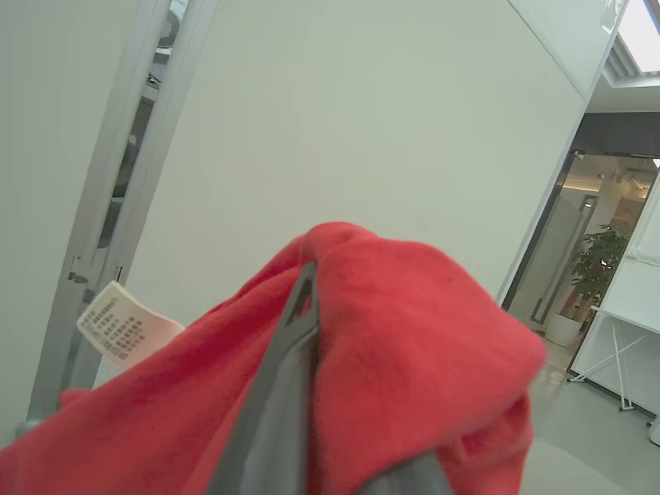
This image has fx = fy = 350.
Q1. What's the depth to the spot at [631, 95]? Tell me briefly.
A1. 3.41 meters or so.

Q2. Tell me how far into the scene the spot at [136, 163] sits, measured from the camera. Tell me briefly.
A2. Depth: 0.49 meters.

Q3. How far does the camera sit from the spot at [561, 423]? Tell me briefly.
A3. 2.28 meters from the camera.

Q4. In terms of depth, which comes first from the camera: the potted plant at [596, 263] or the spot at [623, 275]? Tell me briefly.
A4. I'd say the spot at [623, 275].

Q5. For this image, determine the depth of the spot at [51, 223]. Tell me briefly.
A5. Estimated at 0.45 meters.

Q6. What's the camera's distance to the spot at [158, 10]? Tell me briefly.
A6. Somewhere near 0.44 meters.

